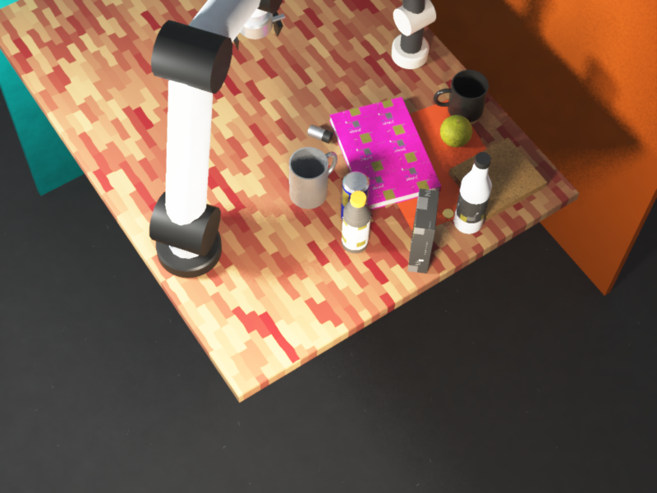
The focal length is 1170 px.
Q: Quick one: depth of the bottle at (356,223), in m?
A: The camera is 2.29 metres from the bottle at (356,223).
Q: Estimate the distance between the camera and the mug at (310,168). (Unit: m)
A: Close to 2.44 metres.
Q: which of the point at (539,315) and the point at (396,117) does the camera see from farther away
A: The point at (539,315), I'd say.
Q: Which of these is closer to the viewer: the point at (62,234) or the point at (406,33)?
A: The point at (406,33) sits closer.
Q: Work out whether the point at (386,303) or the point at (211,426) is the more distant one.
A: The point at (211,426) is farther.
Q: How far back from the lens is the book at (385,151), in m?
A: Roughly 2.49 metres from the viewpoint.
Q: How far is it from the book at (385,151) over to the bottle at (356,223), in m?
A: About 0.27 metres apart.
